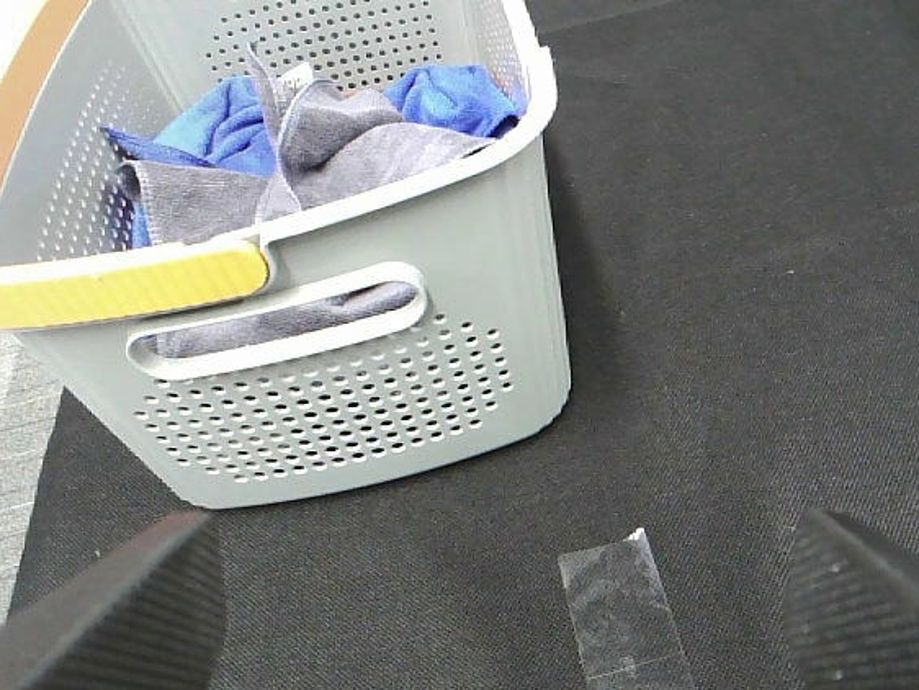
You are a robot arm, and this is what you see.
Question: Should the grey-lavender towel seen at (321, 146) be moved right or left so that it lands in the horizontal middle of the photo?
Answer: Right

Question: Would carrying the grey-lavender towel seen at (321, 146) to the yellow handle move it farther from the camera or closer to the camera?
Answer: Closer

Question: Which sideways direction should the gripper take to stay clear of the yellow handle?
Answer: Right

